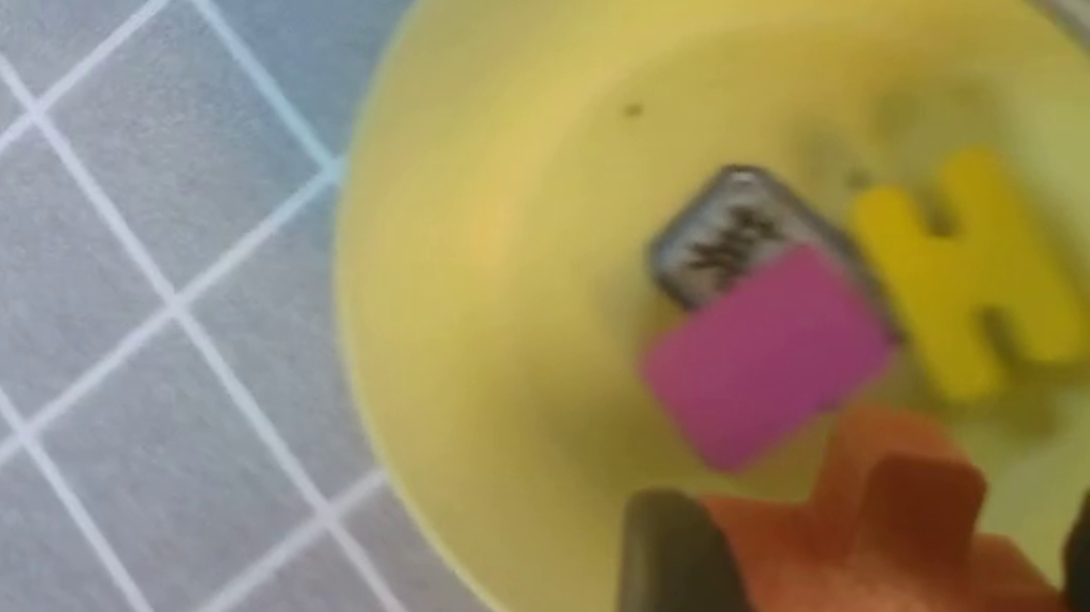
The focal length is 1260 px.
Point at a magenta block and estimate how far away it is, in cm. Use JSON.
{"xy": [793, 340], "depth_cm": 20.1}
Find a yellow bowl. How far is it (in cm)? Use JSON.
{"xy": [701, 1], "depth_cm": 20.8}
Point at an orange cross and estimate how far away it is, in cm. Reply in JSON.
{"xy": [877, 592], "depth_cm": 12.3}
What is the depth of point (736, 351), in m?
0.203
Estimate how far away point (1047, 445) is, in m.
0.194
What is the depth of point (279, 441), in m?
0.233
